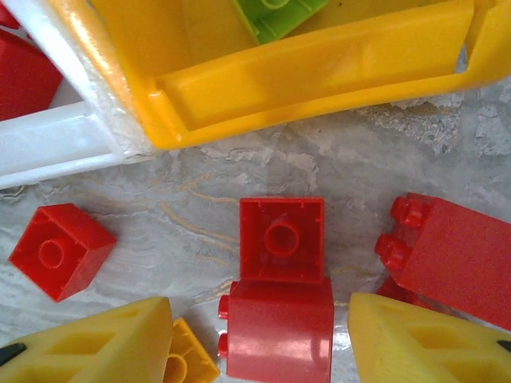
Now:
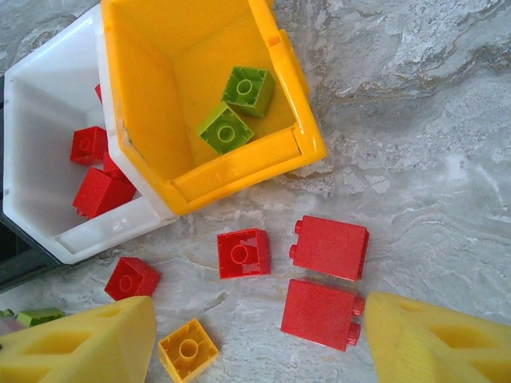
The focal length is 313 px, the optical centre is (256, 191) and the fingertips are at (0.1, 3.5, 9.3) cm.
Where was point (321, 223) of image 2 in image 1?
[466, 217]
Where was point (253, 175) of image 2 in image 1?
[341, 96]
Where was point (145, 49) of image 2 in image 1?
out of view
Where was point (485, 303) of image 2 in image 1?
out of view
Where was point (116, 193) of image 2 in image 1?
[13, 74]
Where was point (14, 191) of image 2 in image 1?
out of view
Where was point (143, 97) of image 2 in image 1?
out of view
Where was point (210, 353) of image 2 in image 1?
[207, 375]
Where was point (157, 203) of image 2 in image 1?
[120, 122]
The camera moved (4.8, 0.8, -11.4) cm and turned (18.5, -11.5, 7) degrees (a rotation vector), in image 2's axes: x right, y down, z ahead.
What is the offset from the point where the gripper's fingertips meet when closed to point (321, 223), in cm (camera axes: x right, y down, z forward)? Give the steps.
Match in image 1: (466, 217)
Lens distortion: small
Without the rotation = (466, 217) rotated by (-18.5, 11.5, -7) degrees = (605, 303)
Disparity in x = 605 − 321 = 284 px
Pixels from centre = 605 − 256 = 349 px
Depth = (focal length × move right − pixels from centre × move ahead) ÷ disparity = (313 × 4.8 − 349 × (-11.4)) ÷ 284 = (1502.4 − (-3978.6)) ÷ 284 = 5481 ÷ 284 = 19.3 cm
Right of the camera = (x − centre x) × depth ÷ focal length = (321 − 256) × 19.3 ÷ 313 = 4.0 cm
Down from the camera = (y − centre y) × depth ÷ focal length = (223 − 191) × 19.3 ÷ 313 = 2.0 cm
Offset = (right, down, depth) − fingertips = (4.0, 2.0, 19.3) − (0.1, 3.5, 9.3) = (3.9, -1.5, 10.0) cm
Between the fingers? no
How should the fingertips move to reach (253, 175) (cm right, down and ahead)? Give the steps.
Match in image 1: (341, 96)
Lens distortion: small
Without the rotation = (341, 96) rotated by (-18.5, 11.5, -7) degrees = (401, 183)
Disparity in x = 401 − 253 = 148 px
Pixels from centre = 401 − 256 = 145 px
Depth = (focal length × move right − pixels from centre × move ahead) ÷ disparity = (313 × 4.8 − 145 × (-11.4)) ÷ 148 = (1502.4 − (-1653)) ÷ 148 = 3155.4 ÷ 148 = 21.3 cm
Right of the camera = (x − centre x) × depth ÷ focal length = (253 − 256) × 21.3 ÷ 313 = -0.2 cm
Down from the camera = (y − centre y) × depth ÷ focal length = (175 − 191) × 21.3 ÷ 313 = -1.1 cm
Offset = (right, down, depth) − fingertips = (-0.2, -1.1, 21.3) − (0.1, 3.5, 9.3) = (-0.3, -4.6, 12.0) cm
Between the fingers? no
